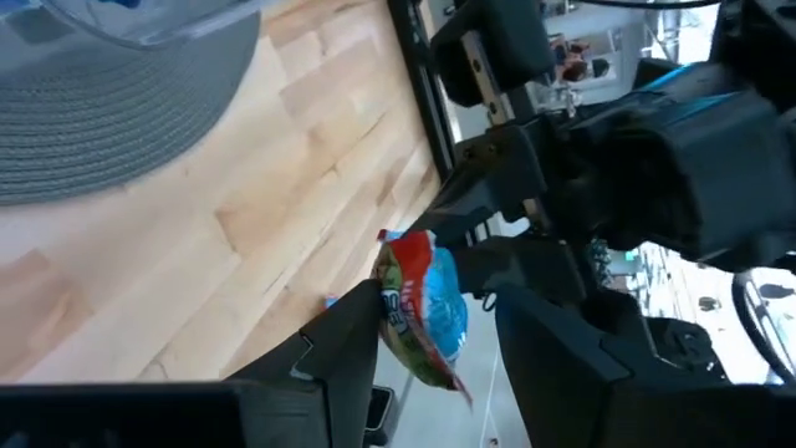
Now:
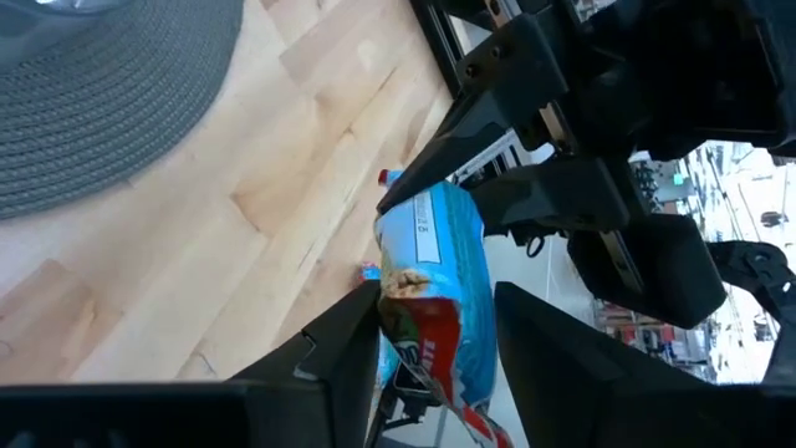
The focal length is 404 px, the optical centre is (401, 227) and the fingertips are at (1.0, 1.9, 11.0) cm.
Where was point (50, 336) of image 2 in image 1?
[20, 325]
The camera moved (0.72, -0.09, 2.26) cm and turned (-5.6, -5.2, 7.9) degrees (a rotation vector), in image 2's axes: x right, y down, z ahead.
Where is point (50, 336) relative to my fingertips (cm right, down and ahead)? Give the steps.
Same point in image 1: (20, 325)
Lens distortion: small
With the camera's turn undone = (20, 325) rotated by (5.6, 5.2, -7.9) degrees = (104, 322)
Disparity in x = 104 - 50 = 54 px
Pixels from centre = 104 - 401 = -297 px
Depth = (focal length * move right - pixels from centre * move ahead) / disparity = (404 * 0.72 - (-297) * 2.26) / 54 = (290.88 - (-671.22)) / 54 = 962.1 / 54 = 17.8 cm
Right of the camera ≈ -15.7 cm
Down from the camera ≈ 4.9 cm
Offset = (right, down, depth) - fingertips = (-15.7, 4.9, 17.8) - (1.0, 1.9, 11.0) = (-16.7, 3.0, 6.8) cm
Between the fingers? no
